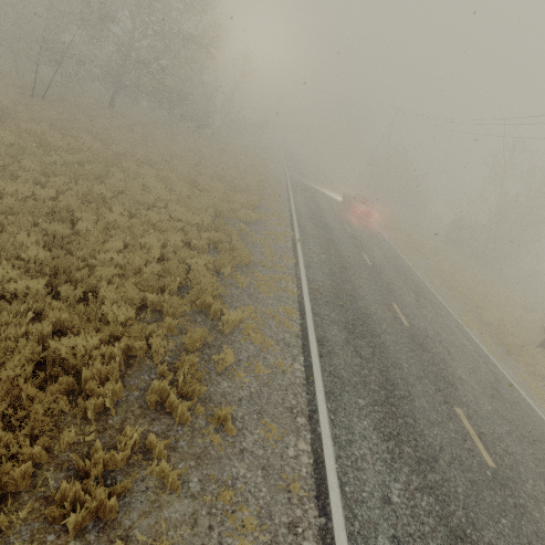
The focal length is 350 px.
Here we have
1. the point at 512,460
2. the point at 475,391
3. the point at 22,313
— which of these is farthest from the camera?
the point at 475,391

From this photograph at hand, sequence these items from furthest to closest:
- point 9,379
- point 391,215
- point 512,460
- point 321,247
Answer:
point 391,215 > point 321,247 > point 512,460 > point 9,379

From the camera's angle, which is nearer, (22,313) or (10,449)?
(10,449)

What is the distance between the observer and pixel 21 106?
15899 mm

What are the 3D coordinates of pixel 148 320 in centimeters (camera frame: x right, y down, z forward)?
(-256, 95, 754)

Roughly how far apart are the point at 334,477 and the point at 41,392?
442 cm

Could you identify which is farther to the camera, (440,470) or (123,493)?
(440,470)

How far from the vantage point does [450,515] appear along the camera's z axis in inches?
231

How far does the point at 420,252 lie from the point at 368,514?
73.1ft

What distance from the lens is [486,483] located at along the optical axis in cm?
679

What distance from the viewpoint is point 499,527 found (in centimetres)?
602

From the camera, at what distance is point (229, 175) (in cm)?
2168

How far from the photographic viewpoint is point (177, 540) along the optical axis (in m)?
4.37

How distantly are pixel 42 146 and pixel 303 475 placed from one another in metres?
14.1

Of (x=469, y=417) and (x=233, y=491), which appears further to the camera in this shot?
(x=469, y=417)

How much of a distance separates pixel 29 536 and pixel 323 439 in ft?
13.5

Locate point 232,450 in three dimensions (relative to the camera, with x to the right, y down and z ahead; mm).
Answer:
(-590, 2657, 5635)

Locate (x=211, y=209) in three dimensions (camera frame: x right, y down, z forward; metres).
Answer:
(-2.50, -2.67, 14.56)

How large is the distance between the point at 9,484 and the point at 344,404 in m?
5.31

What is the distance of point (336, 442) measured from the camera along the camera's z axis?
20.8ft

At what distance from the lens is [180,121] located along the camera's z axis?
2787 centimetres

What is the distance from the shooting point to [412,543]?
5.25 metres

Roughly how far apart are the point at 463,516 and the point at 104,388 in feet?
19.5
